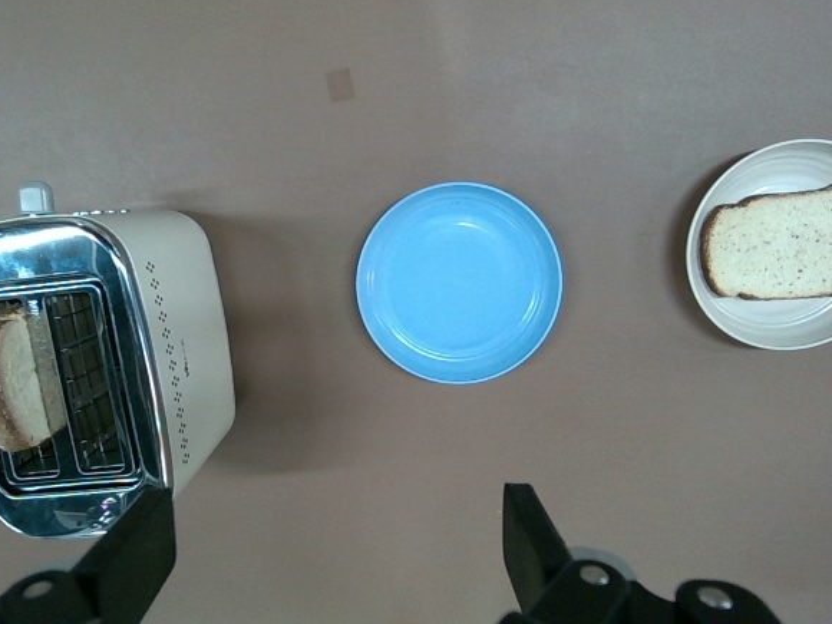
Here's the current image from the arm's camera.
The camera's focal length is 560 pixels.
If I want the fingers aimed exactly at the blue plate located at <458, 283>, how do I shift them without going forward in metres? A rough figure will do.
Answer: Right: 0.09 metres, up: 0.03 metres.
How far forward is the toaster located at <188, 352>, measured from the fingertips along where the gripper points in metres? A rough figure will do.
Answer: Roughly 0.30 metres.
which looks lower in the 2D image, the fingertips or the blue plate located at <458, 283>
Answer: The fingertips.
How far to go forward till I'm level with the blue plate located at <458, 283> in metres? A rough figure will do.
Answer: Roughly 0.40 metres.
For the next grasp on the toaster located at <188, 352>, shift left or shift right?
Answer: Left.
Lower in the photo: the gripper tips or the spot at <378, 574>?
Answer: The spot at <378, 574>.
